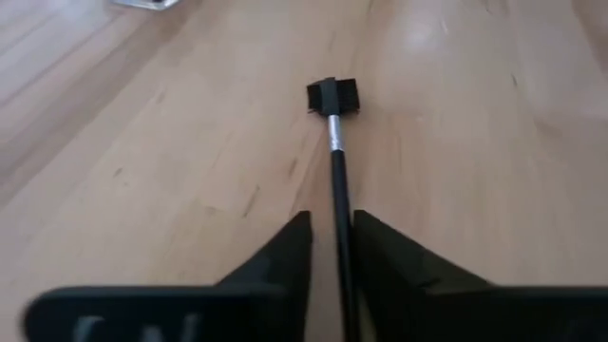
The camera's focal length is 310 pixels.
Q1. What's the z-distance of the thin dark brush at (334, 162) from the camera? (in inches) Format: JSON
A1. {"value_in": 3.9}

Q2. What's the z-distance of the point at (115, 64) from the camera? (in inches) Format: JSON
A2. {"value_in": 5.5}

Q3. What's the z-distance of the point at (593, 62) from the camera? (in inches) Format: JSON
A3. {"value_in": 5.2}

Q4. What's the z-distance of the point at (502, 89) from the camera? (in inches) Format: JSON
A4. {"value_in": 4.9}

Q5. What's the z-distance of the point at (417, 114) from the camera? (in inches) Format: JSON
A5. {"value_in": 4.4}

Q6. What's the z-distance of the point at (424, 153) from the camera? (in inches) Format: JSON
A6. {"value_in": 4.1}

